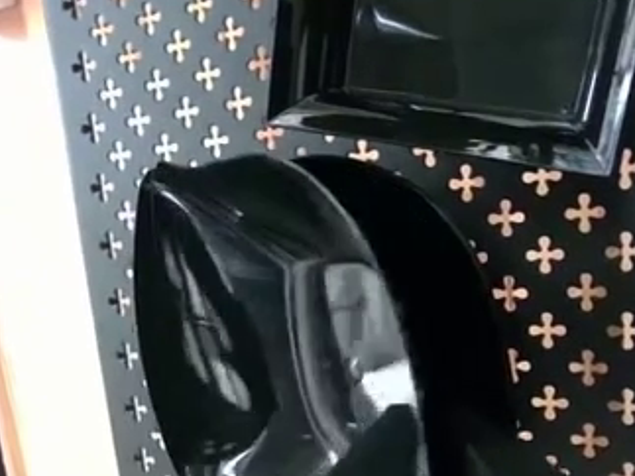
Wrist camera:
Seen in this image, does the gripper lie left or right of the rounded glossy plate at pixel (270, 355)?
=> right
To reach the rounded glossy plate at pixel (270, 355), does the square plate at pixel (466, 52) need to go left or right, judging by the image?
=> left
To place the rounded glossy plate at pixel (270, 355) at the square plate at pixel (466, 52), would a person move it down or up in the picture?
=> up
